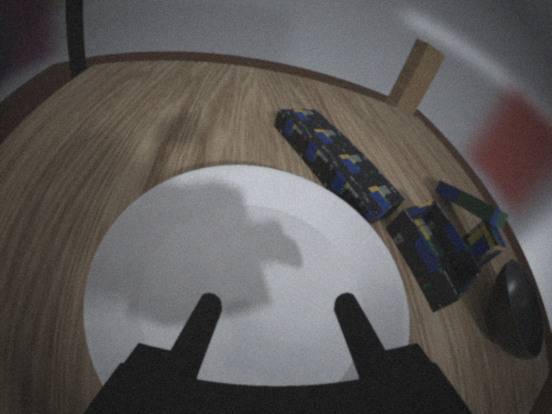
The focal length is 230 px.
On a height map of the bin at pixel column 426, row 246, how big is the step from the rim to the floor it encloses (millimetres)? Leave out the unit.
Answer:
31
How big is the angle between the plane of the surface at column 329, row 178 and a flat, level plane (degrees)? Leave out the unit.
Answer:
90
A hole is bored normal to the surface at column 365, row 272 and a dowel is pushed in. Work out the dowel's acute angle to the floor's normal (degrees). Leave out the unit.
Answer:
25
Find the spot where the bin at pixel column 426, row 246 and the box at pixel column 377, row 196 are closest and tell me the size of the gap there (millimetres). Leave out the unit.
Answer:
11
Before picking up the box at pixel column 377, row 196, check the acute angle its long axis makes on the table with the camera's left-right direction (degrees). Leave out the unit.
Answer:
62
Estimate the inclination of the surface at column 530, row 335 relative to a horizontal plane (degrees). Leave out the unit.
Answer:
61
